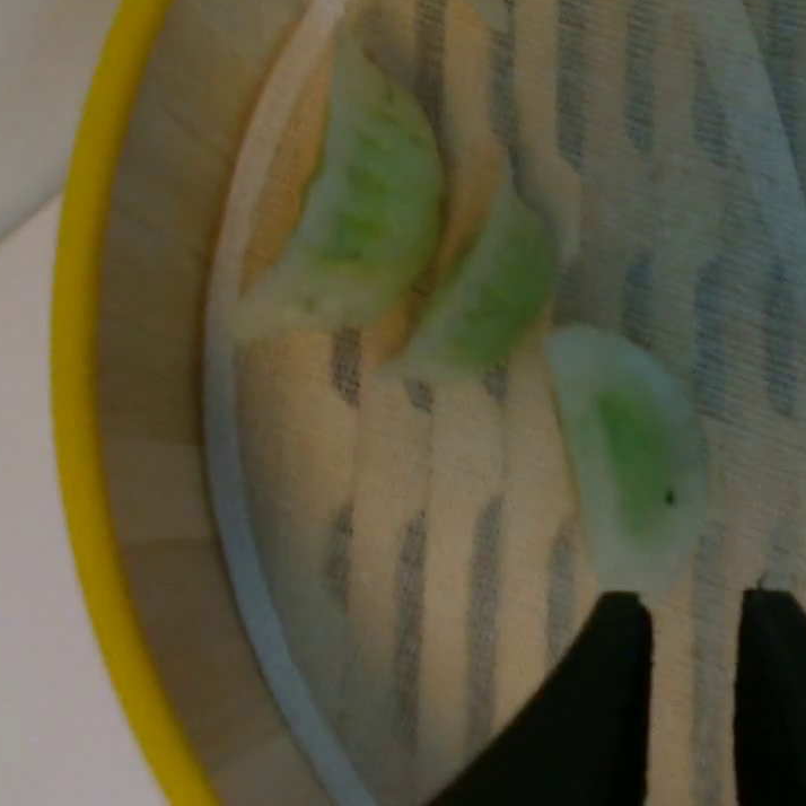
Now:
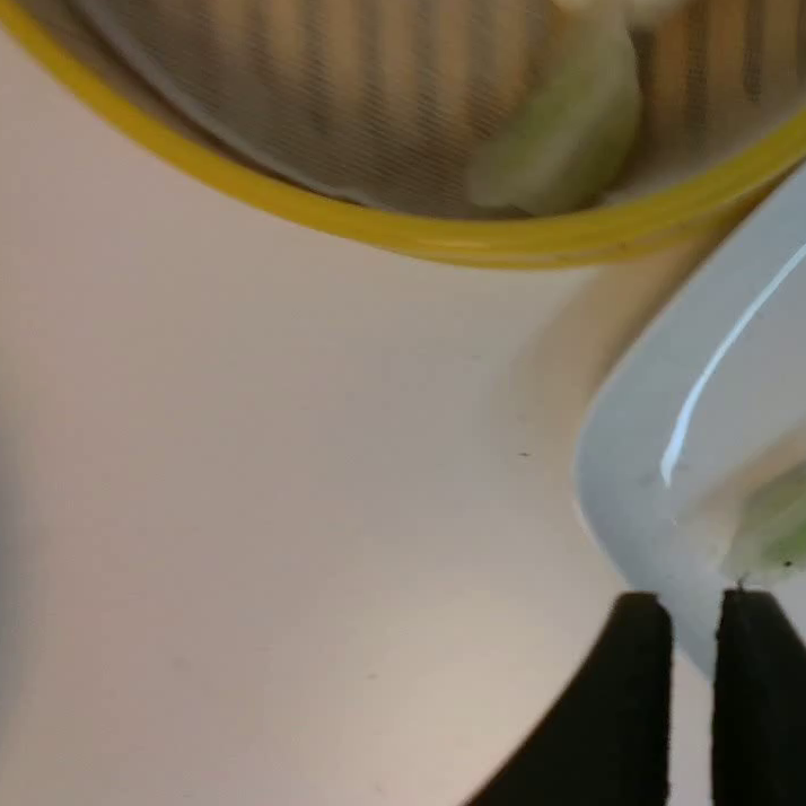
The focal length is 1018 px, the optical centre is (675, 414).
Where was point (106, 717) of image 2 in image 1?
out of view
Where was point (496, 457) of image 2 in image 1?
out of view
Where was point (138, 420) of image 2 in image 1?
out of view
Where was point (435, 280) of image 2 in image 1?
out of view
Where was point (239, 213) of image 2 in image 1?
out of view
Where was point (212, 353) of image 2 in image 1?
out of view
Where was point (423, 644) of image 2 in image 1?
out of view
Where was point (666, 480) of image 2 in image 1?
out of view
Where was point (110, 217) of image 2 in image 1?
out of view
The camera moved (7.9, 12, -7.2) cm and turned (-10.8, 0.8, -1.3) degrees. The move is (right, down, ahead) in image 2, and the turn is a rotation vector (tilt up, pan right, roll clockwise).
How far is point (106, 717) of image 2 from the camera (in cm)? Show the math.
Same point in image 1: out of view, so can't triangulate
Estimated depth ≈ 31.1 cm
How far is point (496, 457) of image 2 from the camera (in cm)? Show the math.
Same point in image 1: out of view, so can't triangulate
Estimated depth ≈ 30.6 cm
